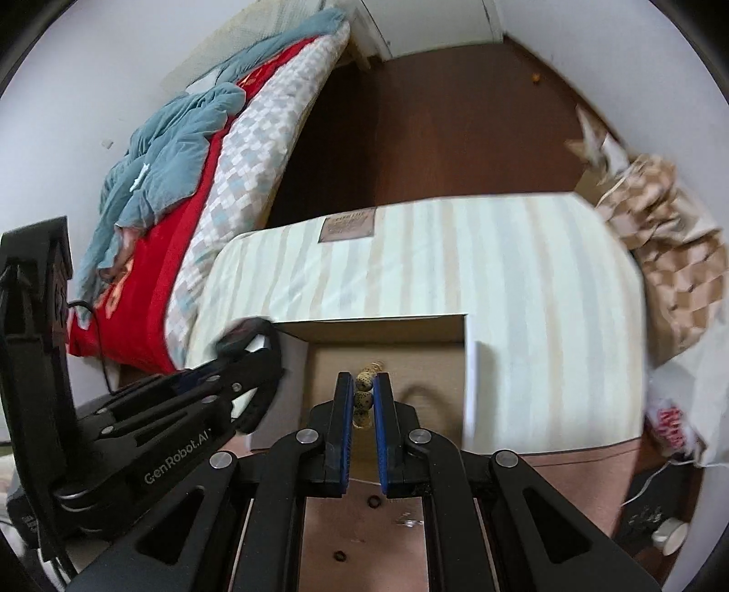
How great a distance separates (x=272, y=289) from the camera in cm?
36.3

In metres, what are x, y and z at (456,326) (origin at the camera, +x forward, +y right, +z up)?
(0.203, 0.071, -0.013)

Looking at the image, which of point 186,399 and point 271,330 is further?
point 271,330

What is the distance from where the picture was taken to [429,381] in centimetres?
24.2

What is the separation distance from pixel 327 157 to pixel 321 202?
305mm

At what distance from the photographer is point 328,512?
0.764ft

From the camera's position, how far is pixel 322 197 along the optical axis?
3.580 ft

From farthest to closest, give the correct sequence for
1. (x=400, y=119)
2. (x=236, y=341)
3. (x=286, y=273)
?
(x=400, y=119) > (x=286, y=273) > (x=236, y=341)

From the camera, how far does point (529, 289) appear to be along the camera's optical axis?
0.757 feet

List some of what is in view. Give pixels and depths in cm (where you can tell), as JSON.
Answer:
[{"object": "pink cloth", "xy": [364, 523], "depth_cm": 21.5}, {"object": "wooden bead bracelet", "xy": [364, 396]}, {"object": "blue-grey garment", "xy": [168, 140]}, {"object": "checked brown cloth", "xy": [674, 273]}]

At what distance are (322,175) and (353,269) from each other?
101.1 cm

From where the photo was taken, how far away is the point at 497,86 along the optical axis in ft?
3.145

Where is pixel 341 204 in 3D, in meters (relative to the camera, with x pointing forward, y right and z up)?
(1.034, -0.083, 0.406)

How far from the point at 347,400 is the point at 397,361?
0.544ft

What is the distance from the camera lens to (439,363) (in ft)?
0.799

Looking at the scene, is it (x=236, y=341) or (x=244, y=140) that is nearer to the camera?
(x=236, y=341)

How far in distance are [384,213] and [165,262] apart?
1.392ft

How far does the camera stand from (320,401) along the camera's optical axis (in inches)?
11.07
